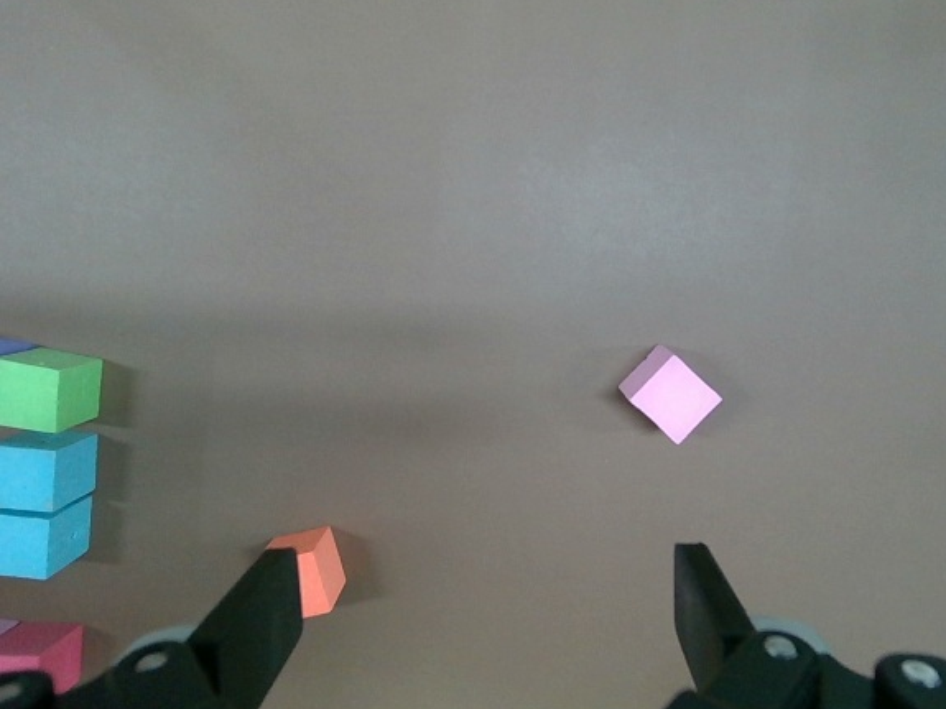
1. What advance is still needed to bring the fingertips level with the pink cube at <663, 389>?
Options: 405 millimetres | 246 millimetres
405 millimetres
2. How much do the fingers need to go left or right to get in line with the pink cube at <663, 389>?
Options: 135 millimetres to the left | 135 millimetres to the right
135 millimetres to the right
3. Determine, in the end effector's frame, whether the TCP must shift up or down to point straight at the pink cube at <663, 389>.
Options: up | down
down
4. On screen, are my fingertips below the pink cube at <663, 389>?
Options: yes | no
yes
